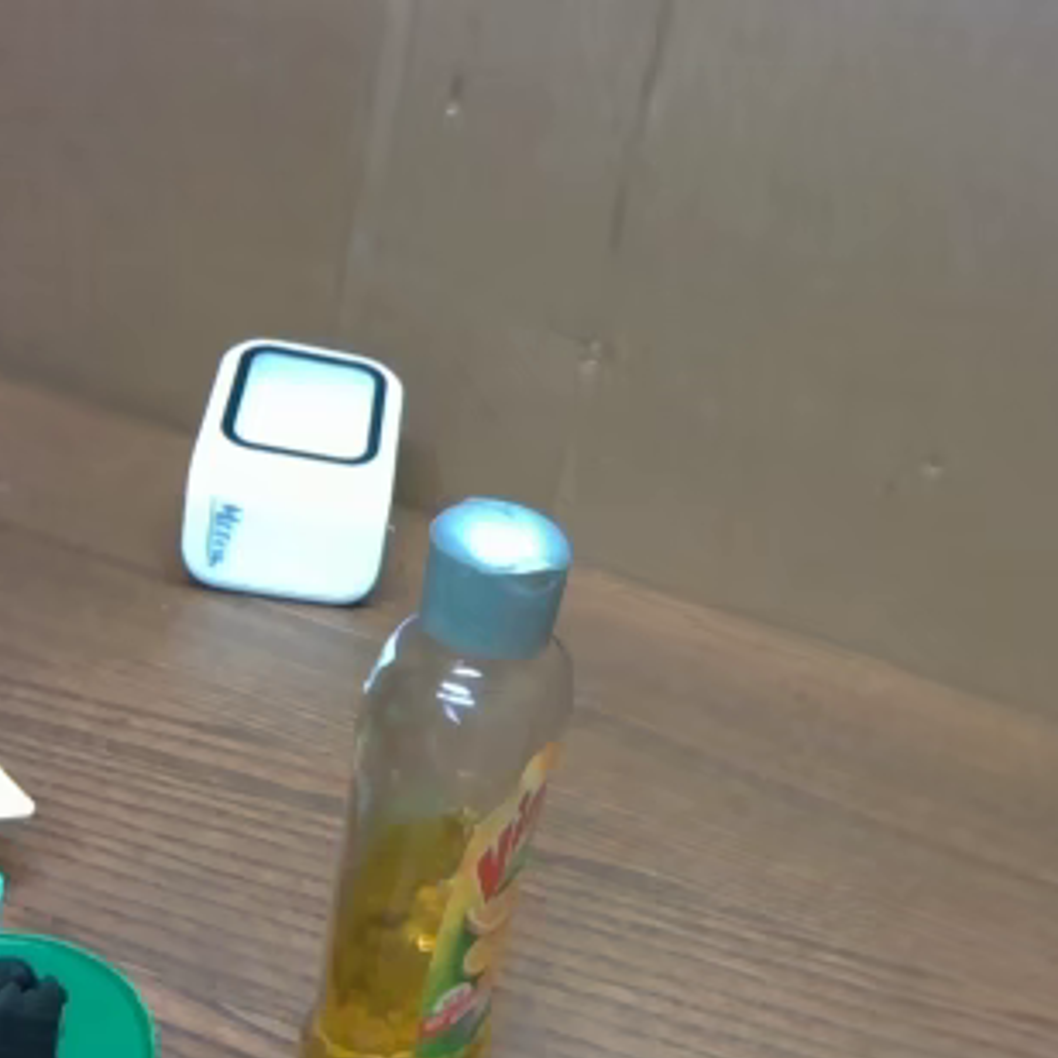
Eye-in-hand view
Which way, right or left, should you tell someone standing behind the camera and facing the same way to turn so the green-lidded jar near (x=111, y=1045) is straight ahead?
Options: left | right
left
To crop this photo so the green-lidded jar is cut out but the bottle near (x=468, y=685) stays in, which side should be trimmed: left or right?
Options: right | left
left
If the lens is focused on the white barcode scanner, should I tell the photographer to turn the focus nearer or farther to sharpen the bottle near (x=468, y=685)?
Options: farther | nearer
nearer
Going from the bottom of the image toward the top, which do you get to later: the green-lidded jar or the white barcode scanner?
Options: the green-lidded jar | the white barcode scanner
the white barcode scanner
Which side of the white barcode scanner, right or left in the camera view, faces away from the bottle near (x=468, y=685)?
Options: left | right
left
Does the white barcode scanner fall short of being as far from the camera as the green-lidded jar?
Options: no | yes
no
